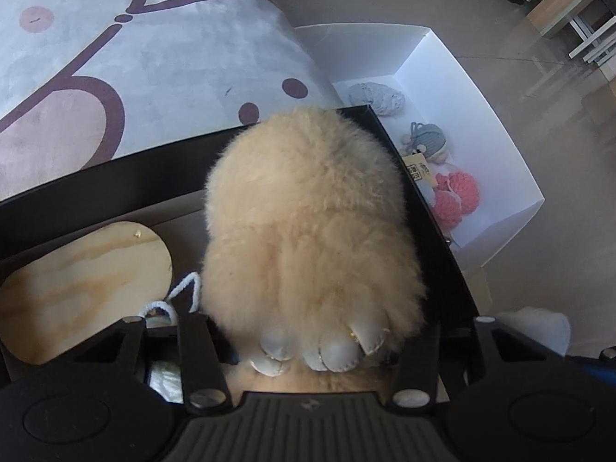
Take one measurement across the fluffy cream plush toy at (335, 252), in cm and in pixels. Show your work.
Actual size ≈ 6.7 cm
Edges: (204, 256), (415, 251)
Size in pixels = √((415 − 204)² + (256 − 251)²) = 211 px
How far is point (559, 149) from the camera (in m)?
0.731
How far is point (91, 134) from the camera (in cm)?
16.9
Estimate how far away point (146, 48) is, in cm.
20.3
